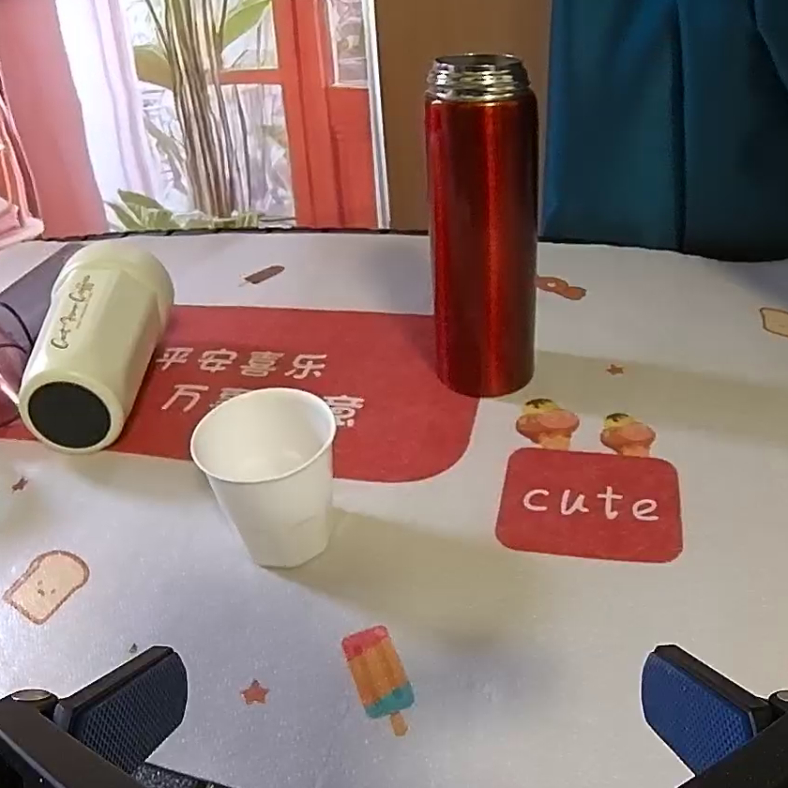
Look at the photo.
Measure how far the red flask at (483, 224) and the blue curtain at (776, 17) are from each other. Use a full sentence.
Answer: Between the red flask and the blue curtain, the distance is 26.7 cm.
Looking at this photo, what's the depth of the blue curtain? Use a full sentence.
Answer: As far as I can tell, the blue curtain is 34.3 cm from the camera.
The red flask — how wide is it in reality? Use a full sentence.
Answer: The width across the red flask works out to 5.9 cm.
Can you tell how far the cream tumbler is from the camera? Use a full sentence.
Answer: The z-distance from the camera to the cream tumbler is 37.8 cm.
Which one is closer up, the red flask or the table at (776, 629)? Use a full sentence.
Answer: Between the table and the red flask, the nearer to the camera turns out to be the table.
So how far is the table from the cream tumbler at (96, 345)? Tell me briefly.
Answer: Straight-line distance, the table to the cream tumbler: 39.2 cm.
